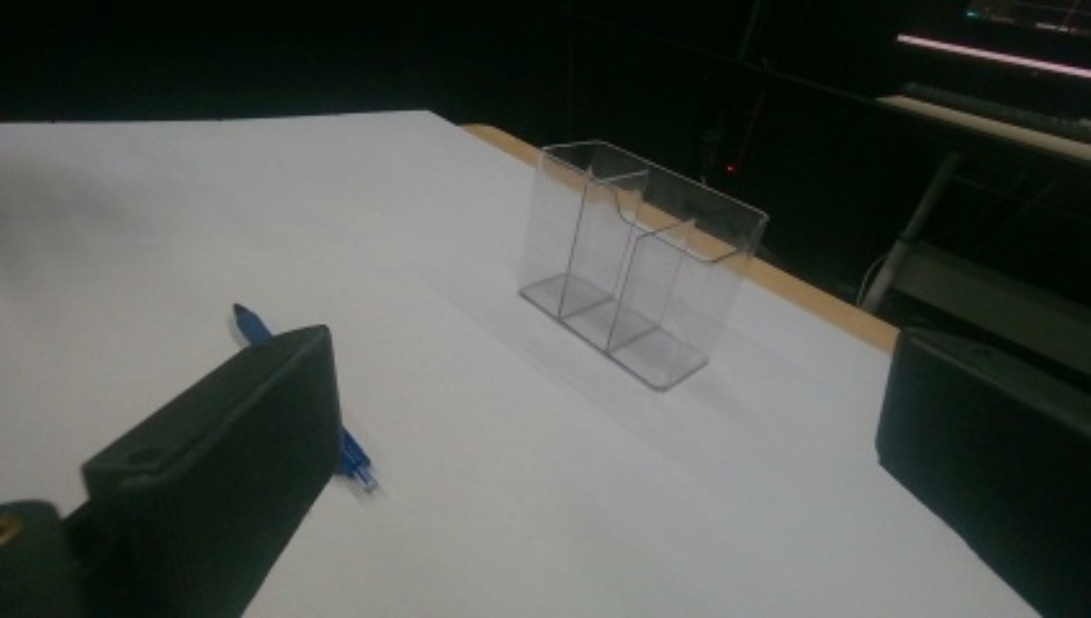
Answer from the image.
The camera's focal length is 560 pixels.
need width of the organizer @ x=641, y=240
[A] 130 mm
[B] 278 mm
[A] 130 mm
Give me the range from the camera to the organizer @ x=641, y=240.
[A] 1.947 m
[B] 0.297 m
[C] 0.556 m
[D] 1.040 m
[B] 0.297 m
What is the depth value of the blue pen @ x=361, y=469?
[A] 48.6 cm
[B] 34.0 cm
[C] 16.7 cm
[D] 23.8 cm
[D] 23.8 cm
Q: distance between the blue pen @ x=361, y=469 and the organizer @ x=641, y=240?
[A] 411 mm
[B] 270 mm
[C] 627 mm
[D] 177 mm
[D] 177 mm
